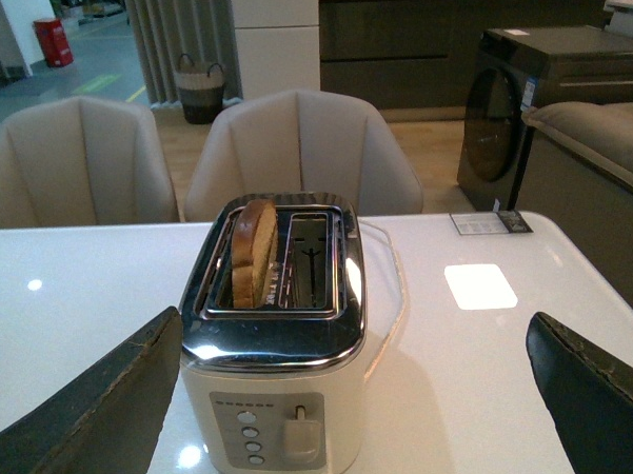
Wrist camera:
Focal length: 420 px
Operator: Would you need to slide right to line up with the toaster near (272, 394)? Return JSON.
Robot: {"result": false}
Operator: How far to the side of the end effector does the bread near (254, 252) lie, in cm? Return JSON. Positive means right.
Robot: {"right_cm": -6.2}
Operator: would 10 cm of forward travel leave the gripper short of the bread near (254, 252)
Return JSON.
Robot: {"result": true}
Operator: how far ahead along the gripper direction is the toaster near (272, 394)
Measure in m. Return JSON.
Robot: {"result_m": 0.120}
